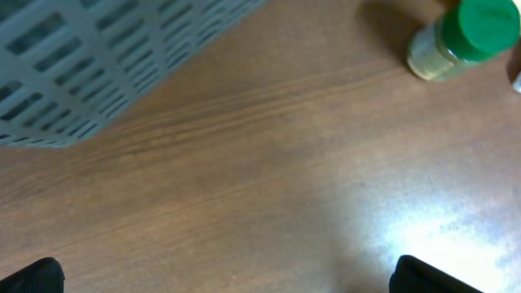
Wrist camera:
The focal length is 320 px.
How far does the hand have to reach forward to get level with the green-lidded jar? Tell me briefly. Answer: Estimated 25.5 cm.
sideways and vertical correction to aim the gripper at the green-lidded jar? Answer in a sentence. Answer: Move the gripper 22.7 cm right and 5.4 cm up.
